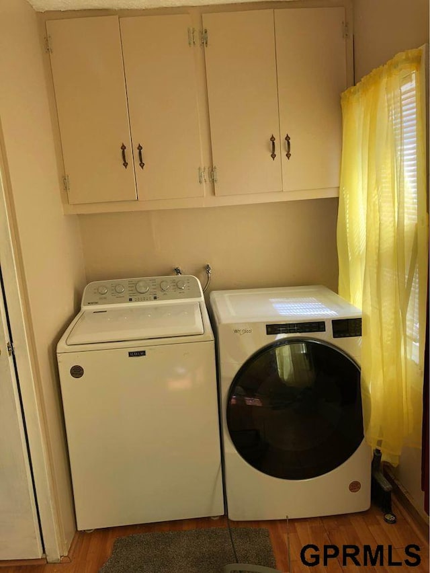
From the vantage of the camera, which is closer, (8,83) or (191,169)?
(8,83)

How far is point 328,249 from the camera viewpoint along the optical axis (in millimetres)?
2602

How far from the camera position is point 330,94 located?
2.20 metres

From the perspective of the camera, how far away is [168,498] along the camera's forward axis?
6.70ft

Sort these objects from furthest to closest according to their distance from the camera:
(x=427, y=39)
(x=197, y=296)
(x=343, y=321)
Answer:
(x=197, y=296)
(x=343, y=321)
(x=427, y=39)

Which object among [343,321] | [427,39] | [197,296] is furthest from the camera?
[197,296]

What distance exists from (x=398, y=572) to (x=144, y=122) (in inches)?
85.3

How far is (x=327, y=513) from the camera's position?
2.07m

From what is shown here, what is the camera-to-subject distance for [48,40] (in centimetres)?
208

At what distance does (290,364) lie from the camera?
6.33 ft

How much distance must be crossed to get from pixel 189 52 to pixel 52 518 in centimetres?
210

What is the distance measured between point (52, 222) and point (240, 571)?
162 centimetres

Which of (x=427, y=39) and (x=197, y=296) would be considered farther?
(x=197, y=296)

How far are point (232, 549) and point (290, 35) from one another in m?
2.28

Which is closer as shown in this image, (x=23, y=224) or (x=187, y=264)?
(x=23, y=224)

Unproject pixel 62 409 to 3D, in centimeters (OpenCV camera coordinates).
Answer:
(-67, 54, 203)

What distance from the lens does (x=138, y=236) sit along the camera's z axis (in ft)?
8.30

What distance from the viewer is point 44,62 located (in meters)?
2.10

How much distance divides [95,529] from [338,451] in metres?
1.14

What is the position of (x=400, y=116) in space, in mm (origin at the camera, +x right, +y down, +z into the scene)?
(638, -585, 1588)

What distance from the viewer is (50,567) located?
188cm

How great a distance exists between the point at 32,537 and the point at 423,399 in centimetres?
161

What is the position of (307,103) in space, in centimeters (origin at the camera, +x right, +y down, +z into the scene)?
(44, -87, 220)
